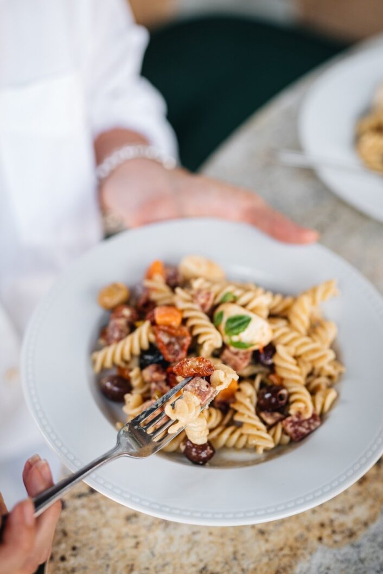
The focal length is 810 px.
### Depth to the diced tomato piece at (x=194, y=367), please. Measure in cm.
50.7cm

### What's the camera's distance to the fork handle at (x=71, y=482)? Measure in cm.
44.7cm

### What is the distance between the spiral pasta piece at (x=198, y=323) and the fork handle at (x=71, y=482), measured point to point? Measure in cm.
16.7cm

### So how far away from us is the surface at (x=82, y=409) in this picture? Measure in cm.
53.4cm

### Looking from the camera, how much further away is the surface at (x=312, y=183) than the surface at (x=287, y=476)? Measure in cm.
26.7cm

